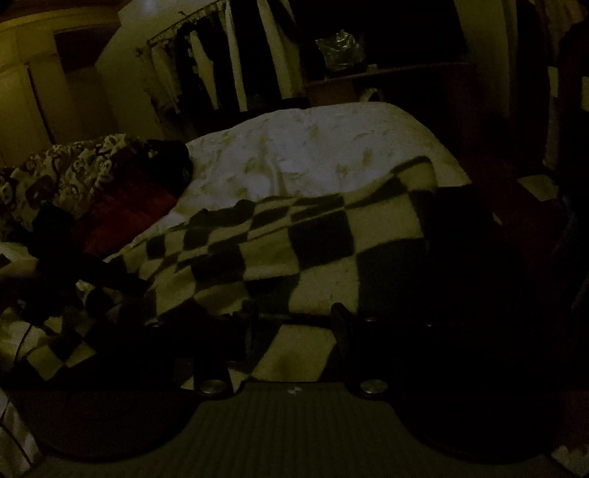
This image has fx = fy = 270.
Identify whichever of the spot at pixel column 119, row 115 and the spot at pixel column 460, row 61 lies farther from the camera. Use a full sentence. -> In this photo, of the spot at pixel column 119, row 115 and the spot at pixel column 460, row 61, the more distant one is the spot at pixel column 119, row 115.
Say which is nearer to the lens: the spot at pixel column 109, row 54 or the spot at pixel column 108, row 410. Use a full sentence. -> For the spot at pixel column 109, row 54 versus the spot at pixel column 108, row 410, closer to the camera is the spot at pixel column 108, row 410.
nearer the camera? the spot at pixel column 82, row 156 or the spot at pixel column 110, row 91
Use a full sentence. -> When the spot at pixel column 82, row 156 and the spot at pixel column 110, row 91 are compared by distance to the camera, the closer is the spot at pixel column 82, row 156.
Give me the range from the camera to the spot at pixel column 420, row 142. No need to be exact. Use a full sentence. -> From where the picture was taken, the spot at pixel column 420, row 142 is about 39 centimetres away.
Estimate the true distance between the spot at pixel column 460, row 61 and the spot at pixel column 110, row 91. No need to be exact. Use a full sentence. -> The distance from the spot at pixel column 460, row 61 to the spot at pixel column 110, row 91 is 299 centimetres.
In the actual world, the spot at pixel column 119, row 115 is how far from the spot at pixel column 82, row 156? No need to be exact. Reply in plain English. -> Straight-line distance, the spot at pixel column 119, row 115 to the spot at pixel column 82, row 156: 221 centimetres.
